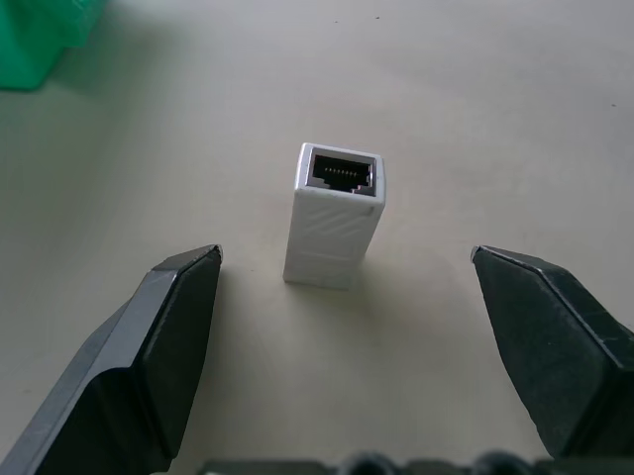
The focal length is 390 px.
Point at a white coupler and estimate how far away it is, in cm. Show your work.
Position in the image: (336, 212)
Edge pixels: (292, 211), (376, 224)
Size in the image = √((376 − 292)² + (224 − 211)²) = 85 px
Physical size ≈ 1.9 cm
Distance = focal length × physical size ÷ size in the image = 390 × 1.9 ÷ 85 = 8.7 cm
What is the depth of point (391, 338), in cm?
10.1
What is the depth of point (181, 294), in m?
0.07
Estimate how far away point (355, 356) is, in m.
0.10
